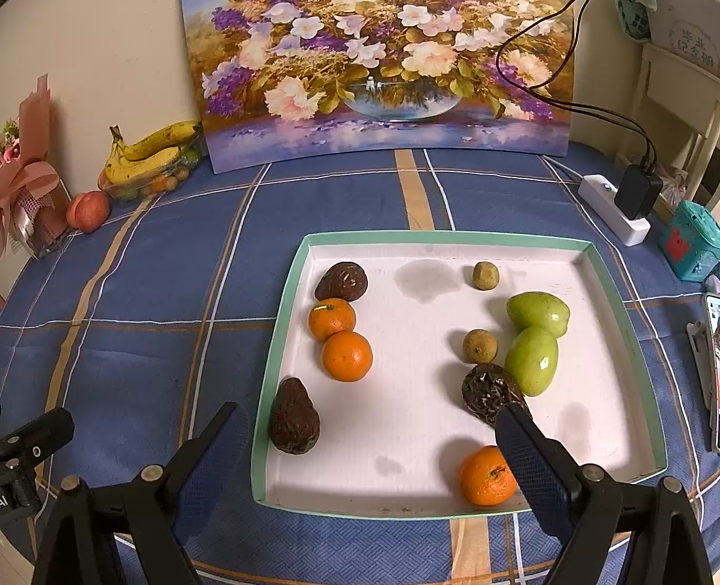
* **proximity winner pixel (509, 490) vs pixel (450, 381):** Pixel (509, 490)
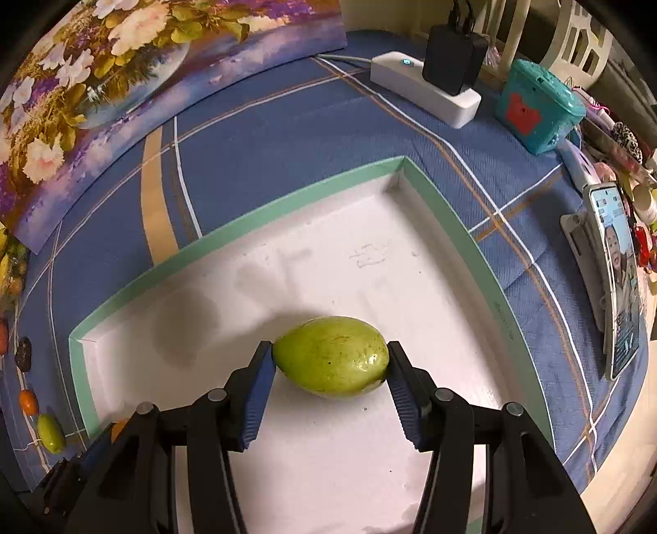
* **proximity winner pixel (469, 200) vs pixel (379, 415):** Pixel (379, 415)
